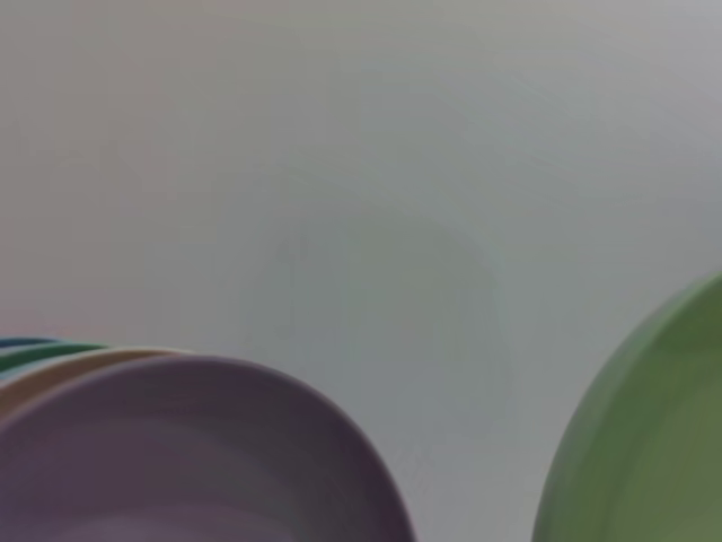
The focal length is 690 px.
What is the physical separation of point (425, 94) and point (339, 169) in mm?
84

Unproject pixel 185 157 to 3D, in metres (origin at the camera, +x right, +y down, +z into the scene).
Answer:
(-0.107, -0.074, 0.438)

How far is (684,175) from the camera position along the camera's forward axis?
534 mm

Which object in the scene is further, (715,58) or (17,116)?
(715,58)

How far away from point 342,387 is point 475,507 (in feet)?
0.403

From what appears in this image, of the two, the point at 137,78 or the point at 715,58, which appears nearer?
the point at 137,78

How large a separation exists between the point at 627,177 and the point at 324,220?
0.237 m

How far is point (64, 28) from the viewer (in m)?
0.416

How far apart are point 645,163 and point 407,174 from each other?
0.627 ft

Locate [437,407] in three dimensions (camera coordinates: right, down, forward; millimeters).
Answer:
(57, 90, 466)

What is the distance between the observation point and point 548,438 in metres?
0.486

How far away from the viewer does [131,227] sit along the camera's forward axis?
0.429 meters

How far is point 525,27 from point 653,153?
138 millimetres

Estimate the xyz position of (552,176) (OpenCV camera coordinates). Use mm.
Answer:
(145, -71, 504)

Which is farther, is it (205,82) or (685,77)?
(685,77)

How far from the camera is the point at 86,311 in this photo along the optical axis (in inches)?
16.50

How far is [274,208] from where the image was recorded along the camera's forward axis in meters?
0.451

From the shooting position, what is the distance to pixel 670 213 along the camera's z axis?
1.732ft

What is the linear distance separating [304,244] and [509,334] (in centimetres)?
15.8

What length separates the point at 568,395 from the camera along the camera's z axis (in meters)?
0.492

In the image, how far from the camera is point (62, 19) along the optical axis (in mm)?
416
